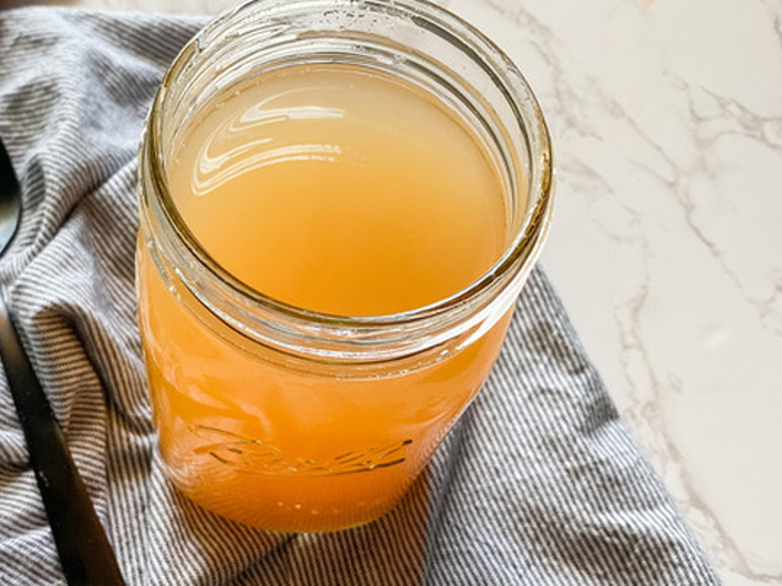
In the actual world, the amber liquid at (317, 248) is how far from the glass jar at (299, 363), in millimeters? Roughly 38mm
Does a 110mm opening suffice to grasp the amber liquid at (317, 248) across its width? Yes
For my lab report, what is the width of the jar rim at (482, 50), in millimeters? Roughly 88mm
